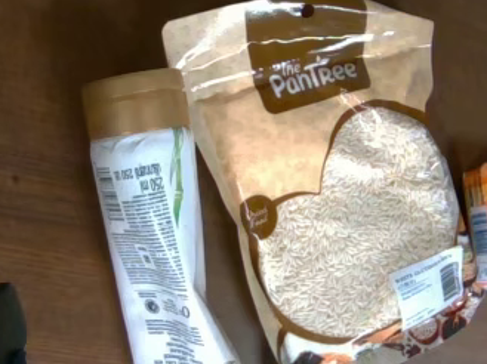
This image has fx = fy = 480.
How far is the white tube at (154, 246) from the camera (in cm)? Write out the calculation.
Physical span ~ 4.5 cm
Opposite edges: (111, 257), (201, 235)
Span in pixels = sqrt((201 - 111)**2 + (257 - 235)**2) = 93 px
Distance from the camera = focal length * physical span / span in pixels = 480 * 4.5 / 93 = 23.2 cm
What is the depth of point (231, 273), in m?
0.27
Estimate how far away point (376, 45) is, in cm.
28.1
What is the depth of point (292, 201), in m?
0.27
